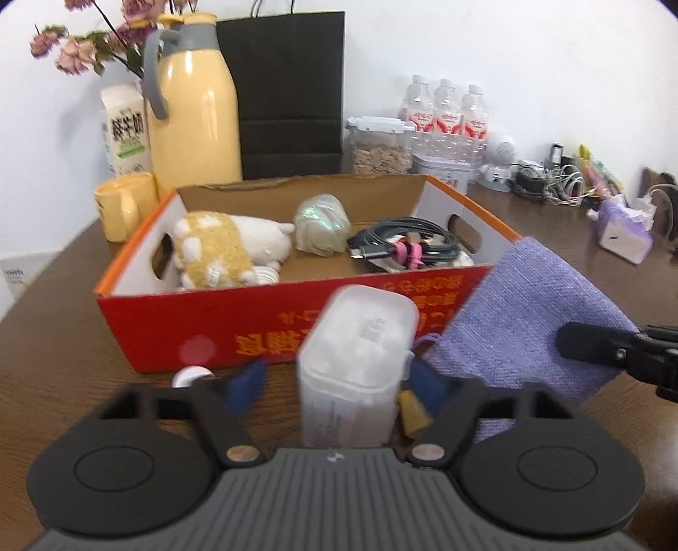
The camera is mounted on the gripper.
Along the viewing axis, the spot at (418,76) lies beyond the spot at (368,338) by 38 cm.
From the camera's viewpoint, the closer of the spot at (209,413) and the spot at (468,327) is the spot at (209,413).
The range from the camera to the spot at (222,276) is 22 cm.
